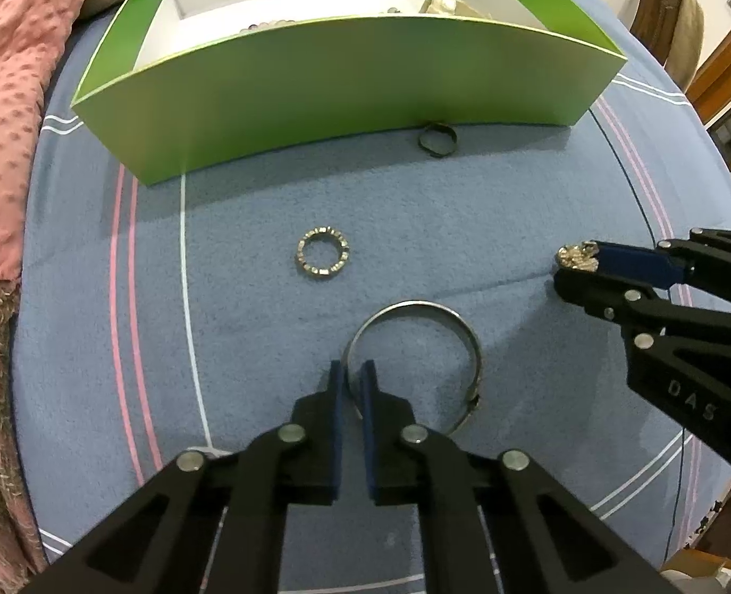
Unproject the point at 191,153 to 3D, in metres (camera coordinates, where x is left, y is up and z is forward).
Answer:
(0.083, 0.069, 0.131)

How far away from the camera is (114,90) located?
0.248 feet

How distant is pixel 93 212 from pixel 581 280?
260 millimetres

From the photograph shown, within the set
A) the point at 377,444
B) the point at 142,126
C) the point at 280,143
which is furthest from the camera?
the point at 280,143

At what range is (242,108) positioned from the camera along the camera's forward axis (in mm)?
115

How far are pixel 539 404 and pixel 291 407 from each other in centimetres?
11.4

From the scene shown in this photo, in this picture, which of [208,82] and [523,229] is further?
[523,229]

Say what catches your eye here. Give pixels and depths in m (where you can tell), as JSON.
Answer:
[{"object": "studded ring", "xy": [323, 259]}, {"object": "silver bangle", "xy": [456, 321]}, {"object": "green box", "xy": [350, 93], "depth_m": 0.123}, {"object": "blue bedspread", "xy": [243, 279], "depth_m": 0.137}, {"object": "dark ring", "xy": [437, 138]}]

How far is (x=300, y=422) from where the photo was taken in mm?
87

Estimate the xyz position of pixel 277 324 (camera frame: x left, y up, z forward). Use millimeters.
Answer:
(37, -12, 135)

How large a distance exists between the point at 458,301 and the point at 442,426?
5.5cm

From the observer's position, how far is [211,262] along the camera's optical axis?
13.8 cm

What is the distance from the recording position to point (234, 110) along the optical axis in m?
0.12

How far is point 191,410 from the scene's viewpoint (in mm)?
123

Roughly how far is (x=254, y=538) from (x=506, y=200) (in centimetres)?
17.3

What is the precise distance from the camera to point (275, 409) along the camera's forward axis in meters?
0.13

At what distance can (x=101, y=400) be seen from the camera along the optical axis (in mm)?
118

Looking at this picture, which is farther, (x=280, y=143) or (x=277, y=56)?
(x=280, y=143)
